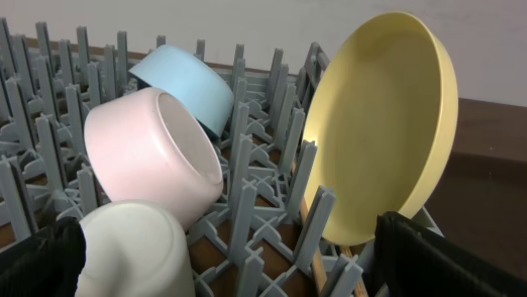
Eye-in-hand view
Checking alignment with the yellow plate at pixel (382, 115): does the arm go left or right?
right
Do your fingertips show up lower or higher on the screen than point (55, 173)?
lower
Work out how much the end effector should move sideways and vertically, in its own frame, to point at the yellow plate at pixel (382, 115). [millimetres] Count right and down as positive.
[128, 46]
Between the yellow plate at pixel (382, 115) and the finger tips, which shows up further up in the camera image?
the yellow plate at pixel (382, 115)
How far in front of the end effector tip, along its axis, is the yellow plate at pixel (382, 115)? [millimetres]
171
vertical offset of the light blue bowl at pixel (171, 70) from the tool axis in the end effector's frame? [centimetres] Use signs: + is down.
2.5
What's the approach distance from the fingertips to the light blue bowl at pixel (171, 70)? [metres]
0.224
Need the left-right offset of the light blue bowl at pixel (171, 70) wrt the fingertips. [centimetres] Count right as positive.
-5.2
